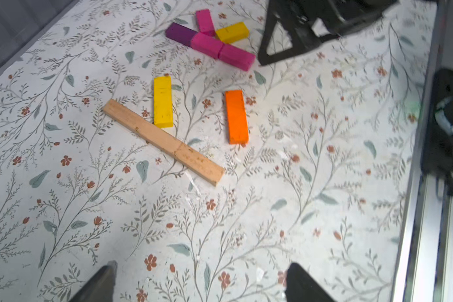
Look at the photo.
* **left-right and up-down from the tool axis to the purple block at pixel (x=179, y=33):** left 36mm; up 83mm
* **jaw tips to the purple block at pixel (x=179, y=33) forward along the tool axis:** 409mm
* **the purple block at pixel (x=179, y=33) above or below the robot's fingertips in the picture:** above
